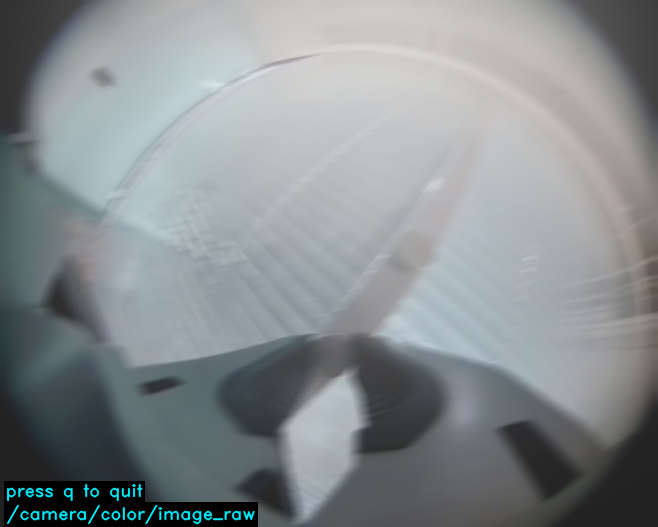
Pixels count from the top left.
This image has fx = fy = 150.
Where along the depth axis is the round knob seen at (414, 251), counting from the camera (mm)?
In camera coordinates, the round knob seen at (414, 251) has a depth of 108mm.
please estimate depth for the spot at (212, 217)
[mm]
Looking through the camera, the spot at (212, 217) is about 216mm away.
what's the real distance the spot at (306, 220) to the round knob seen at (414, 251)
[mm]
The Euclidean distance from the spot at (306, 220) to the round knob seen at (414, 251) measures 130mm.
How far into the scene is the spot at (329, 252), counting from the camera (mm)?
In camera coordinates, the spot at (329, 252) has a depth of 171mm.
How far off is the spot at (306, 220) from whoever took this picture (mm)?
From the viewpoint of this photo, the spot at (306, 220) is 188mm away.
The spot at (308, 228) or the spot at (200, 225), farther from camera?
Depth comparison of the spot at (308, 228) and the spot at (200, 225): the farther is the spot at (200, 225).
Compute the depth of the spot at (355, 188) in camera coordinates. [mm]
The spot at (355, 188) is at a depth of 193mm.
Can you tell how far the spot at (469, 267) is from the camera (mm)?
The camera is separated from the spot at (469, 267) by 143mm.
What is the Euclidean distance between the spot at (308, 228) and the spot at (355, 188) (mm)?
The distance of the spot at (308, 228) from the spot at (355, 188) is about 83mm.
